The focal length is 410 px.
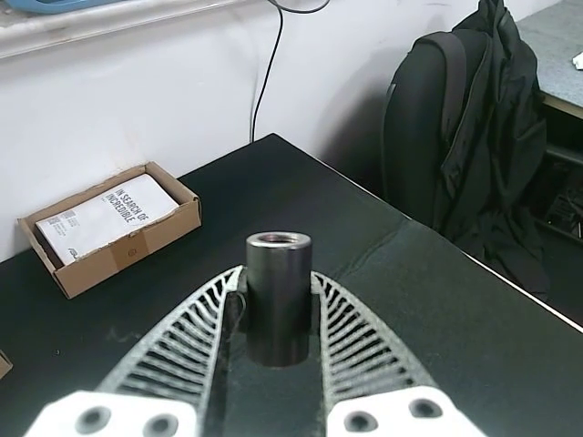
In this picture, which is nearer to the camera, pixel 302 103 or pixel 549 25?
pixel 302 103

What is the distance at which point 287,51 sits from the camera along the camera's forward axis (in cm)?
68.2

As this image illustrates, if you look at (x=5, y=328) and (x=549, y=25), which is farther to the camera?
(x=549, y=25)

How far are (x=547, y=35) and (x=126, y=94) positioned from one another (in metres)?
1.258

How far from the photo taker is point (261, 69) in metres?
0.661

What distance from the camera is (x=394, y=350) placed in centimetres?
9.4

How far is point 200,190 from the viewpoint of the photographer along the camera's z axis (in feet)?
2.068

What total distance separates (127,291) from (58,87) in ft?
0.804

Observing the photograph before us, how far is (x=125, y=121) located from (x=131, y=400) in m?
0.529

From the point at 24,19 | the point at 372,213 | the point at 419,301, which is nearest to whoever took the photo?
the point at 24,19

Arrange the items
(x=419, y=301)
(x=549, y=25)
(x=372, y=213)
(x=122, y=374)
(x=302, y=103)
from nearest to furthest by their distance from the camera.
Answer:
1. (x=122, y=374)
2. (x=419, y=301)
3. (x=372, y=213)
4. (x=302, y=103)
5. (x=549, y=25)

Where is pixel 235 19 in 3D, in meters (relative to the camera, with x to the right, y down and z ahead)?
(-0.093, -0.282, 0.583)

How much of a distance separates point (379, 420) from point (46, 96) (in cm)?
51.5

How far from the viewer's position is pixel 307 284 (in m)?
0.123

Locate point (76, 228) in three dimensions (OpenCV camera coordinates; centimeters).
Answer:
(-27.9, 1.2, 51.1)

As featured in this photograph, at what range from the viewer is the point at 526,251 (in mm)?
1034

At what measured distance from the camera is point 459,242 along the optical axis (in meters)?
0.988

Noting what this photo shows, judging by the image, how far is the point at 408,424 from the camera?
7.3 centimetres

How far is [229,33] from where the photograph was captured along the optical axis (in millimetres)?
585

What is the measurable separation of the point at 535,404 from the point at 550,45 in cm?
111.2

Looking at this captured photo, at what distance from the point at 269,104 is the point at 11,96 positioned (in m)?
0.382

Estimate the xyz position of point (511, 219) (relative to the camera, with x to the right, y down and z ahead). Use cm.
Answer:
(53.2, 0.3, 104.3)

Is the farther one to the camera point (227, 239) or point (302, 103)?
point (302, 103)
